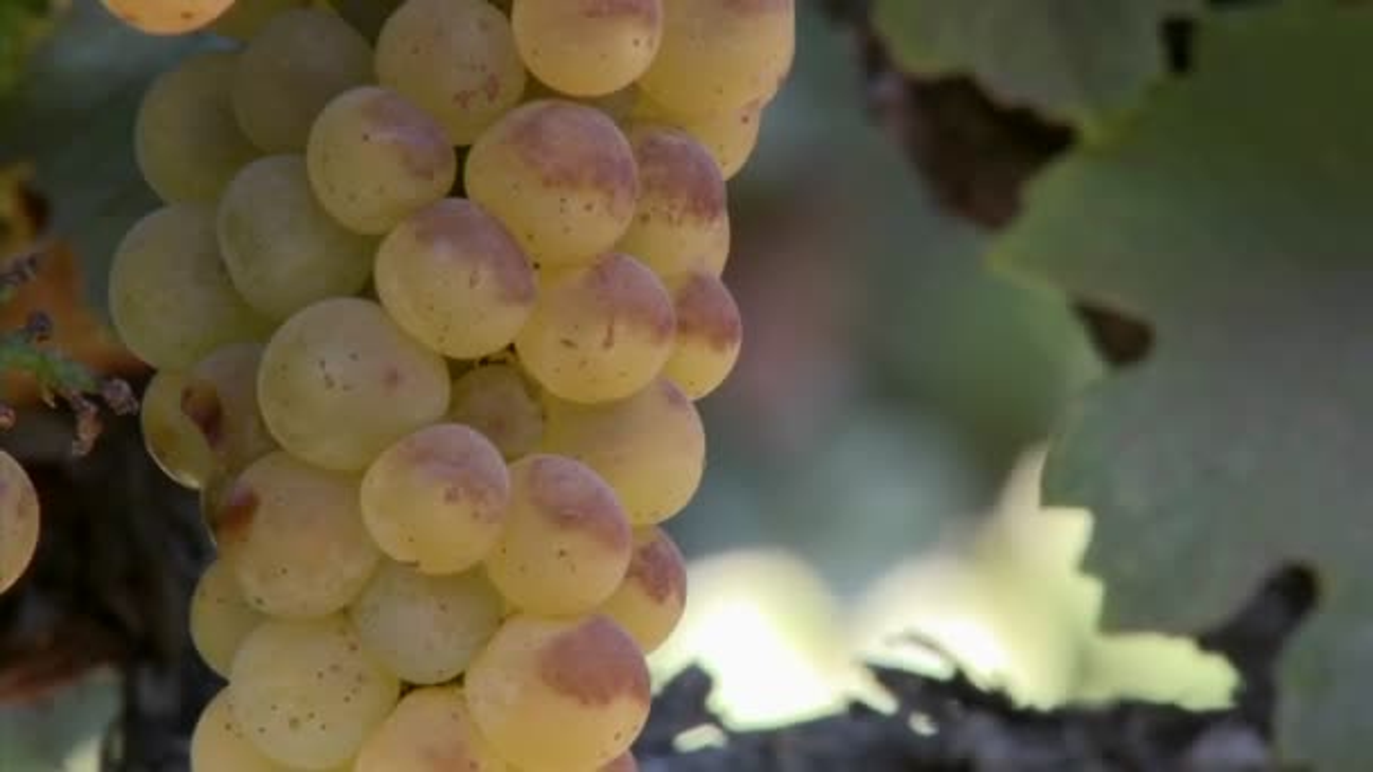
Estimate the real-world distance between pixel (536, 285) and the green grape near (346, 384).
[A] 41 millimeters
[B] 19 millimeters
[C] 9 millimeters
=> [B]
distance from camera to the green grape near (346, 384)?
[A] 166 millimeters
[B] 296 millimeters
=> [B]
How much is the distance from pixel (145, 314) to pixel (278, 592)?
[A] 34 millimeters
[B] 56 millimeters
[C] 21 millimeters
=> [A]
